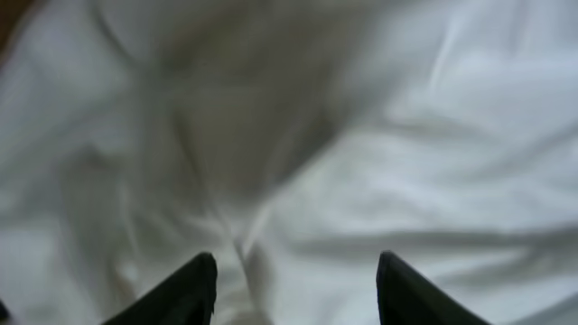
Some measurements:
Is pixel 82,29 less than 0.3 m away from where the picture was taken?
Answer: Yes.
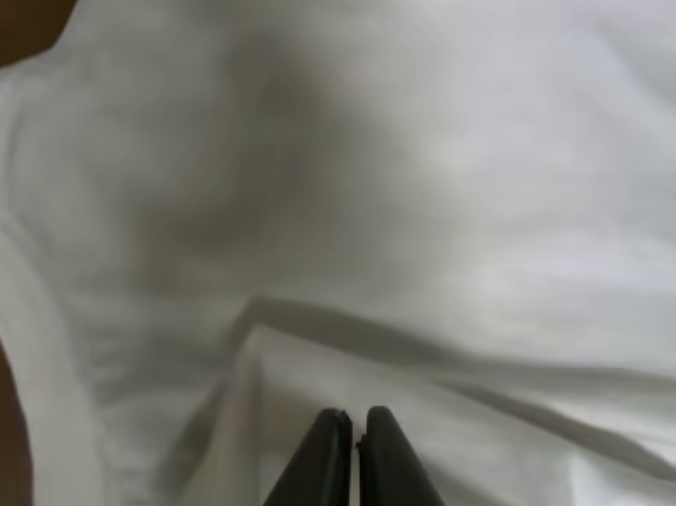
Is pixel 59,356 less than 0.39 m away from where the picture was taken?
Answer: Yes.
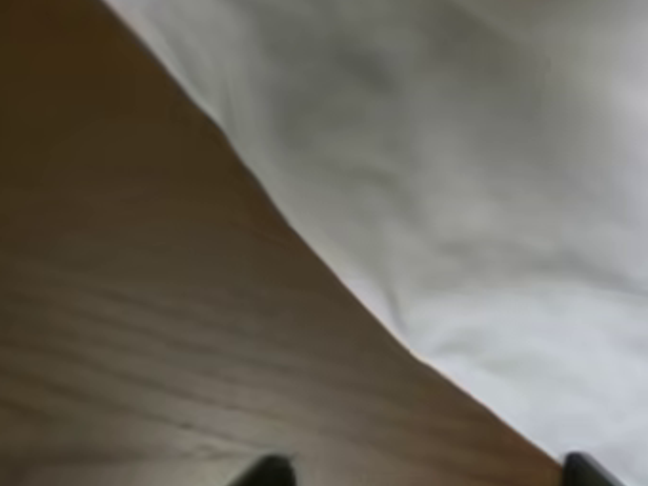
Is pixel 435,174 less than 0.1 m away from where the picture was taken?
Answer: No.
